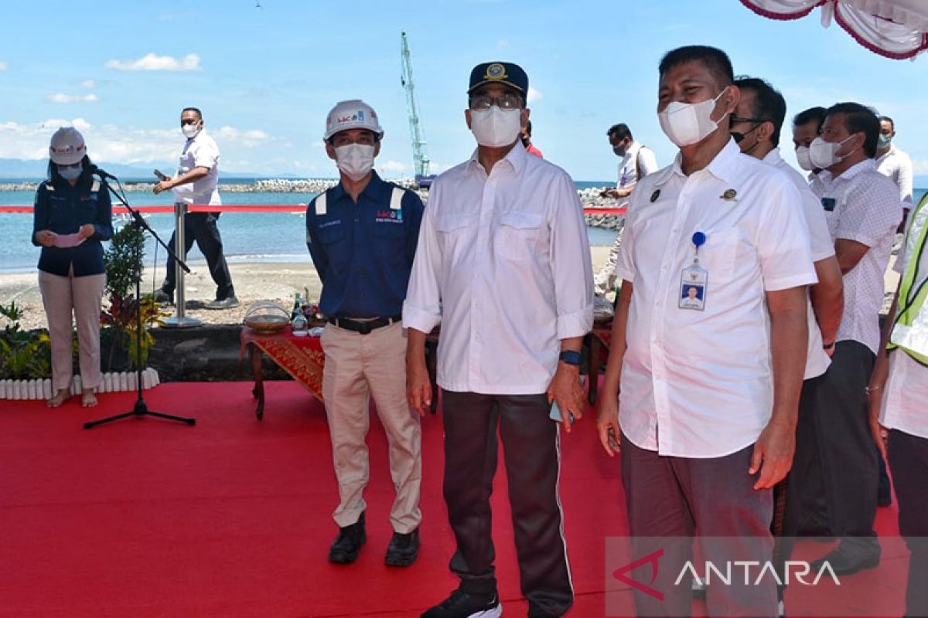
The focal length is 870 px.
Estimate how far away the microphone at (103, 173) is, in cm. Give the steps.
Edge pixels: (91, 167), (118, 182)
Real size parallel to the image plane ≈ 17.0 cm
Size in the image = √((118 - 91)² + (182 - 167)²) = 31 px
Depth = focal length · real size / size in the image = 870 · 17.0 / 31 = 477.1 cm
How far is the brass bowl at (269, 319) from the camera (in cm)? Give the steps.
Edge pixels: (243, 318), (290, 318)
Real size parallel to the image plane ≈ 26.7 cm
Size in the image = 290 - 243 = 47 px
Depth = focal length · real size / size in the image = 870 · 26.7 / 47 = 494.2 cm
